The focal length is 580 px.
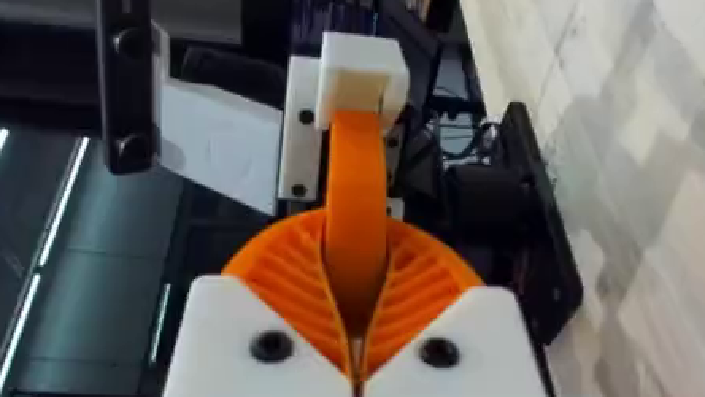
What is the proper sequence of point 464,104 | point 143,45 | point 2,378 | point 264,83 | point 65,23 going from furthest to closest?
point 65,23 → point 2,378 → point 464,104 → point 264,83 → point 143,45

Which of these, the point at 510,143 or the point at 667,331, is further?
the point at 510,143

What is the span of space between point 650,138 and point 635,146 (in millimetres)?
14

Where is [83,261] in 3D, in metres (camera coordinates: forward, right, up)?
(3.610, -1.683, -0.392)

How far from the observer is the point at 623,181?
13.32 inches

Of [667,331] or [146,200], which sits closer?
[667,331]

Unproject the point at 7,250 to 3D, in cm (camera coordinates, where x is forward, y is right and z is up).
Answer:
(324.6, -194.8, -29.1)

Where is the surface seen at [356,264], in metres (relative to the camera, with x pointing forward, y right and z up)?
(0.159, 0.001, -0.018)

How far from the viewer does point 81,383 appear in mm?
3214

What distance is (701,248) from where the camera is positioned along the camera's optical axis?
269mm

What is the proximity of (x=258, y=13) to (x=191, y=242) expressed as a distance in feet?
7.597

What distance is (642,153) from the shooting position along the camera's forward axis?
0.321 m

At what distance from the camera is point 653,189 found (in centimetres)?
30.8

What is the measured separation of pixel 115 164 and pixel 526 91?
333 millimetres

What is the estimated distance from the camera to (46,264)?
11.622ft

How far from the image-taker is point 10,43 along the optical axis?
3202 mm

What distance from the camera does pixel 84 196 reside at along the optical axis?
3.845 m

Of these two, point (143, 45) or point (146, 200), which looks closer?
point (143, 45)

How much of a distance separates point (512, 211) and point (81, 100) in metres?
3.088

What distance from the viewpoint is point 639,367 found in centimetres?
30.8

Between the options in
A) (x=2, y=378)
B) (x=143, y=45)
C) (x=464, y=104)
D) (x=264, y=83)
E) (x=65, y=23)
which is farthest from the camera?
(x=65, y=23)

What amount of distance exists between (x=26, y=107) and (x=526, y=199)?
3.277 meters

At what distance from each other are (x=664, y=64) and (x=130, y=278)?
12.237 ft
